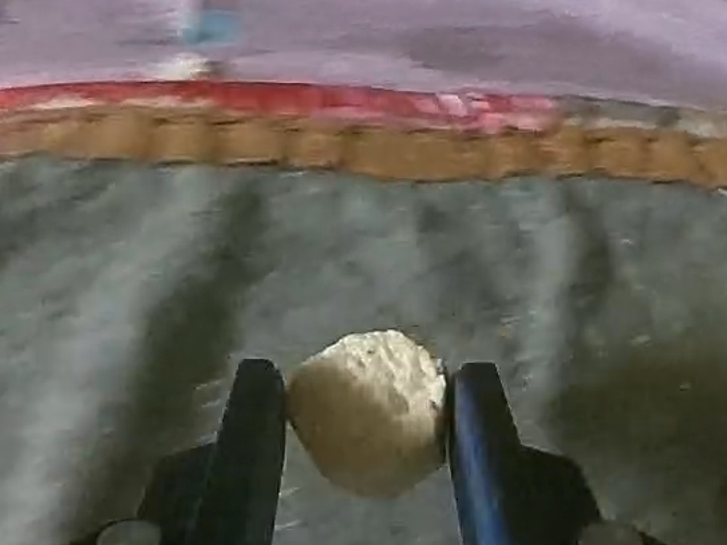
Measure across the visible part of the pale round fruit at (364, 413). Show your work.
True span ≈ 2.6 cm
Opposite edges: (364, 332), (364, 496)
Span in the image = 496 - 332 = 164 px
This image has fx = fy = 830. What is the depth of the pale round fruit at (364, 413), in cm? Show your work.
Distance from the camera = focal length · true span / span in the image = 830 · 2.6 / 164 = 13.2 cm
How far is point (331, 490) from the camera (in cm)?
14.9
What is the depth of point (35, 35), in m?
0.219
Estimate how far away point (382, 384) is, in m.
0.121
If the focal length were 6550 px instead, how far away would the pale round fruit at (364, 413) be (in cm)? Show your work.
Distance from the camera = focal length · true span / span in the image = 6550 · 2.6 / 164 = 103.8 cm
